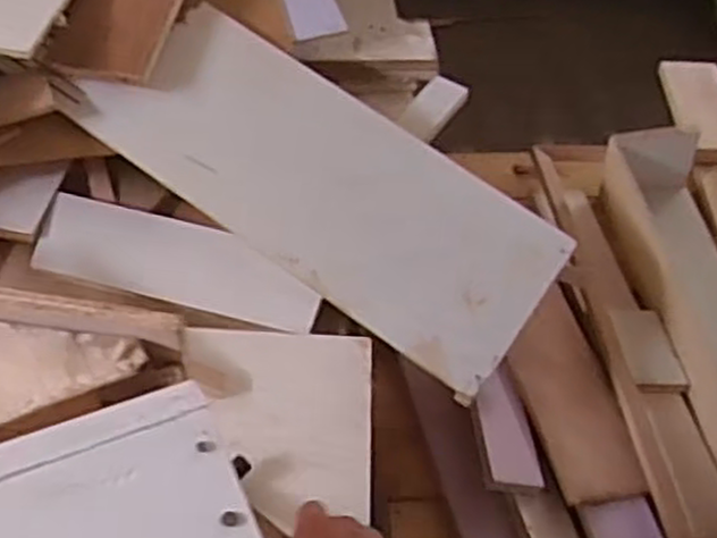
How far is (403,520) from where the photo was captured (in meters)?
0.943

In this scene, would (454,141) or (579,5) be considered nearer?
(579,5)

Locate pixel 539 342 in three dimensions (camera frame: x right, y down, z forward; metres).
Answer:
(0.214, 0.087, 1.013)

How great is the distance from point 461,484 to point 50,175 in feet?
1.890

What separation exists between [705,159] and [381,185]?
0.605 metres

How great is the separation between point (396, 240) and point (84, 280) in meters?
0.345

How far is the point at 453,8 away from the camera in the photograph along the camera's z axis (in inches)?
92.33

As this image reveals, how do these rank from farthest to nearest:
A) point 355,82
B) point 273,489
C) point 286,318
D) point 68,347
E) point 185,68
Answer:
point 355,82 > point 185,68 > point 286,318 > point 273,489 > point 68,347

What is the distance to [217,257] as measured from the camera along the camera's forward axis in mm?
917

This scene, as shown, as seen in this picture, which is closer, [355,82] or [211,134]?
[211,134]

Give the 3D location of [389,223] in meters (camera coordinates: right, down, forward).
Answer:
(0.034, -0.050, 0.919)

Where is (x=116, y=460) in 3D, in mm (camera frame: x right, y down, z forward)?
(-78, 61, 268)

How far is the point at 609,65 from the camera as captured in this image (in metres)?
2.309

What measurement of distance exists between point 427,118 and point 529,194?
229 millimetres

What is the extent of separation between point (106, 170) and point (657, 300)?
0.688 m

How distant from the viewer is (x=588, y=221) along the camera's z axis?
3.781 ft

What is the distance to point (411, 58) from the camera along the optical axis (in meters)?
1.123

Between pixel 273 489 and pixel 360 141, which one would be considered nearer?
pixel 273 489

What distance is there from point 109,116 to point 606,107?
1700 mm

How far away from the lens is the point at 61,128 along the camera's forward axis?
0.934 metres

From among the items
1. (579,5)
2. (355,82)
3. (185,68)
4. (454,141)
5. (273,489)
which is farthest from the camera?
(454,141)

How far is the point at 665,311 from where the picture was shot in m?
1.050

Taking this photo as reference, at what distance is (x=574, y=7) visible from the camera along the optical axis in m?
2.328
